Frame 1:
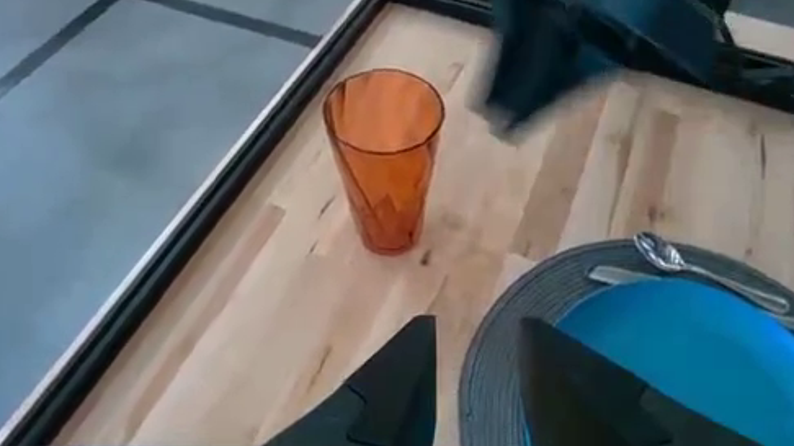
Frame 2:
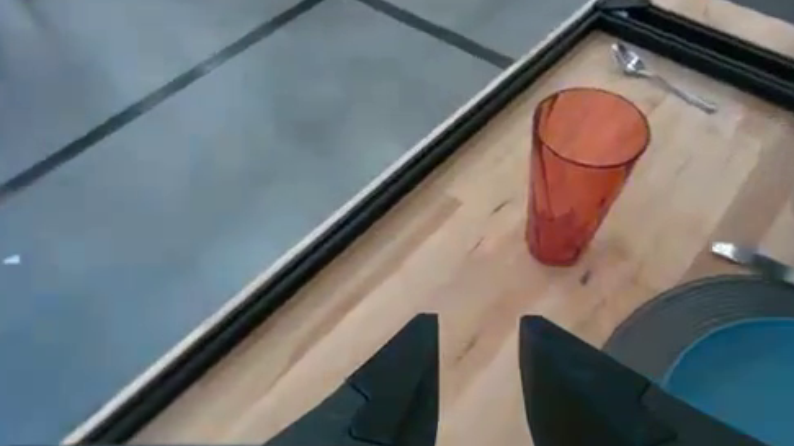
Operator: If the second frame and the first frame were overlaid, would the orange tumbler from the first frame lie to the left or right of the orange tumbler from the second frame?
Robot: left
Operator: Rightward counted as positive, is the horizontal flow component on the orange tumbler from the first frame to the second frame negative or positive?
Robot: positive
